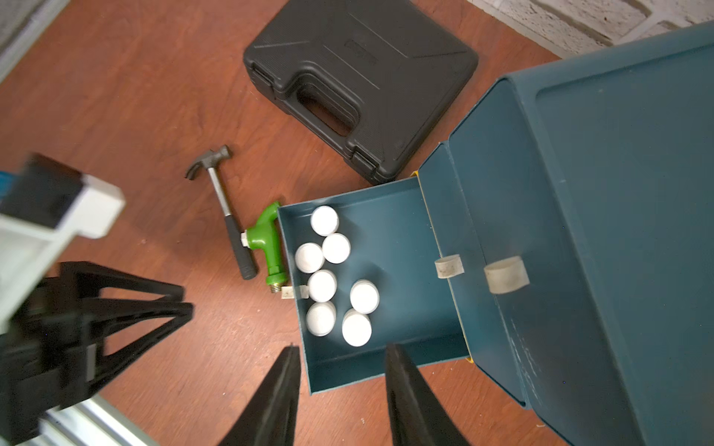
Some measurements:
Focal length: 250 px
Q: the spot at pixel (481, 281) further from lens than the spot at pixel (524, 286)
Write 1 for yes and 0 for no.
A: 1
Q: the spot at pixel (627, 321) further from lens than the spot at pixel (582, 28)
Write 1 for yes and 0 for no.
A: 0
Q: From the spot at pixel (481, 281), how far is the spot at pixel (179, 358) (centimetres)?
A: about 35.3 cm
